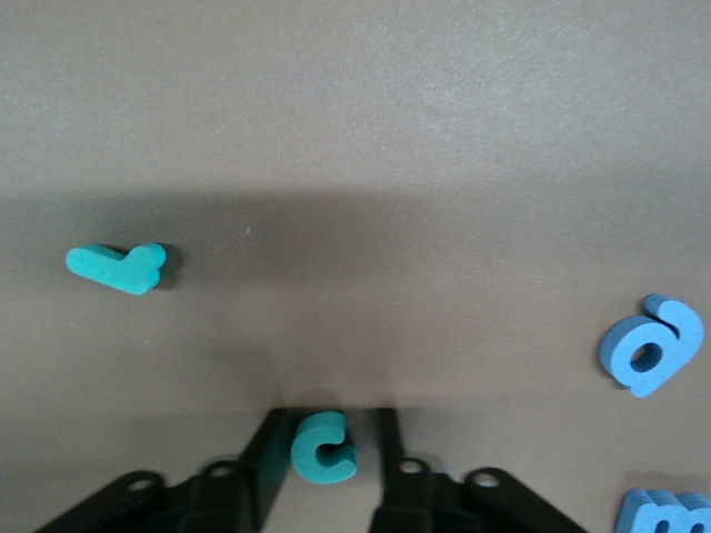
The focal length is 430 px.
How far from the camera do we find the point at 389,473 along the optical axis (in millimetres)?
116

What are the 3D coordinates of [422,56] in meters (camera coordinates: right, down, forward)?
(0.019, -0.063, 0.126)

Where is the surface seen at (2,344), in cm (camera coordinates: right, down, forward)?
(-12.0, 2.5, 14.4)

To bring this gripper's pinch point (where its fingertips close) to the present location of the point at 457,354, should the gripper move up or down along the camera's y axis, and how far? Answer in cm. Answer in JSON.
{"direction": "up", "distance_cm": 3.3}

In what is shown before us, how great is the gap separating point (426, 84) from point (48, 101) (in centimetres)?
11.2

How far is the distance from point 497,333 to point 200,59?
128mm

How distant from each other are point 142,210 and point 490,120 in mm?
111

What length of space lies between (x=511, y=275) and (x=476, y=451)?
0.068 metres

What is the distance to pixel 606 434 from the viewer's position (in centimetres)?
16.0

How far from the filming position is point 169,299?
0.466ft

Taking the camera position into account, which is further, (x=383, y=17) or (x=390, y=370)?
(x=390, y=370)

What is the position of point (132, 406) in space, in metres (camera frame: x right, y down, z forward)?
(-0.080, 0.048, 0.151)

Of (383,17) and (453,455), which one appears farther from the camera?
(453,455)

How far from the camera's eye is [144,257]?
13.1 centimetres

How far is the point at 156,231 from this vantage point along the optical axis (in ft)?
0.447

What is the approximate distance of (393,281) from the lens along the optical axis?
14.3cm

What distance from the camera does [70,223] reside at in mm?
135

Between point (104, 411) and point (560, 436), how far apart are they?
166 mm

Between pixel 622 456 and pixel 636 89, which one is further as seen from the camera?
pixel 622 456

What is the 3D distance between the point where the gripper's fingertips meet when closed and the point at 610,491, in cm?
11.1

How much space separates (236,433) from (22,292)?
85 mm

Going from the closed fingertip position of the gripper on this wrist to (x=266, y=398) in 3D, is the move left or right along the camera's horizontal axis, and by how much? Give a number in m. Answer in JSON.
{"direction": "left", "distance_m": 0.023}

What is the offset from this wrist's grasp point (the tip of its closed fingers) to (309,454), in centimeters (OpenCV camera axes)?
(-0.7, 0.2, -1.4)

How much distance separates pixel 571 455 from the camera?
0.162 metres

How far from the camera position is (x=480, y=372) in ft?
0.499
